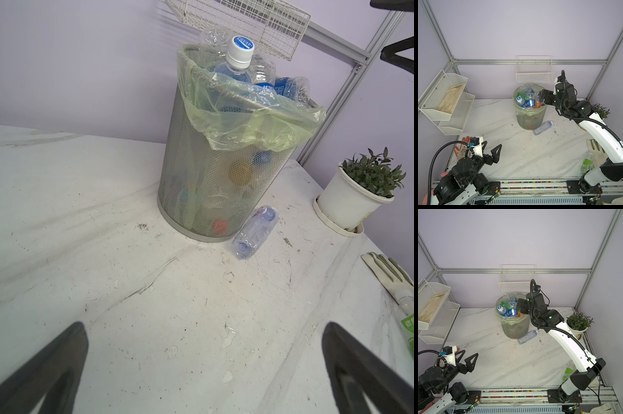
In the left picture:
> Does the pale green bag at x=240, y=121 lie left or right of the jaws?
Pretty sure it's right.
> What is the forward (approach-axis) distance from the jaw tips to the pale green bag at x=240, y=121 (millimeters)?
250 mm forward.
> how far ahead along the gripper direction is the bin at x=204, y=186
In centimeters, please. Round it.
Roughly 31 cm ahead of the tips.
